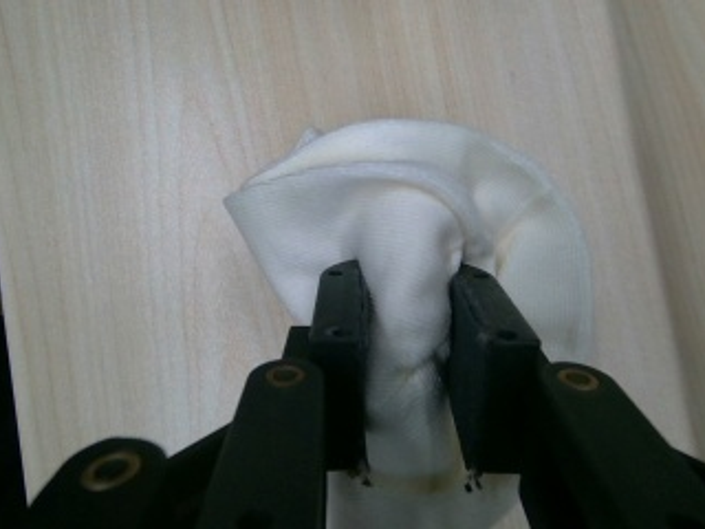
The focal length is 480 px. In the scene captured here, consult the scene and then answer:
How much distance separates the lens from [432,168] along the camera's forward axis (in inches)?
3.82

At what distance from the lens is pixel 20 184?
0.153 metres

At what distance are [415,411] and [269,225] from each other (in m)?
0.048

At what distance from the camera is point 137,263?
0.148 metres

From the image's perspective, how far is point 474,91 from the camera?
0.485ft

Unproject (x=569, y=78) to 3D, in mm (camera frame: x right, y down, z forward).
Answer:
(67, -58, 147)

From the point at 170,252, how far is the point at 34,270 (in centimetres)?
4.4

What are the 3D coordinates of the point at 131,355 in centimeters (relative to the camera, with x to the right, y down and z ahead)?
(-6.8, 2.8, 14.6)

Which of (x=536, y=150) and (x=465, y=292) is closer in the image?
(x=465, y=292)

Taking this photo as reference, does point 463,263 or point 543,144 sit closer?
point 463,263

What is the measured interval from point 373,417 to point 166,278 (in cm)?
8.7

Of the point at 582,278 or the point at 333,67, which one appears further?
the point at 333,67

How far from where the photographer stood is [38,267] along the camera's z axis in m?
0.150

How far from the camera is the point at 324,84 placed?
0.494 ft

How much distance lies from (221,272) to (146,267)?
0.024 metres

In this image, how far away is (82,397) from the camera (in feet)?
0.479

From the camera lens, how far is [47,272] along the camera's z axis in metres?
0.150
